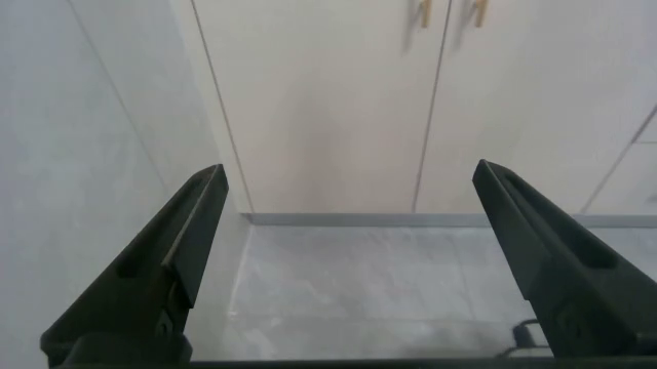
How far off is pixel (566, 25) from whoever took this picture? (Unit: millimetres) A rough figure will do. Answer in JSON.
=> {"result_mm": 495}
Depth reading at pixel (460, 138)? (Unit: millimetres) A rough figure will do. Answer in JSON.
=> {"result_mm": 639}
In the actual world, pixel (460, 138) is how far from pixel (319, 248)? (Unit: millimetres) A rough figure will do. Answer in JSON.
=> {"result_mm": 426}
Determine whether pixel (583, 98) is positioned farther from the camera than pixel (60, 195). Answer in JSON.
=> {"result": true}
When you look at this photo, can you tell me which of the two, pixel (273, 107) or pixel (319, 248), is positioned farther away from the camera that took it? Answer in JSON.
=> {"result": "pixel (319, 248)"}
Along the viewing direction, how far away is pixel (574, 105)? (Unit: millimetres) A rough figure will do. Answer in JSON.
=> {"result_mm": 587}
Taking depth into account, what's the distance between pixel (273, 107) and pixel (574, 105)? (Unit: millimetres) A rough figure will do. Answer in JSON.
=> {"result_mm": 537}
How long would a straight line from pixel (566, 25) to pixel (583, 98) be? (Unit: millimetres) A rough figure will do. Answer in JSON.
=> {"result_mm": 153}
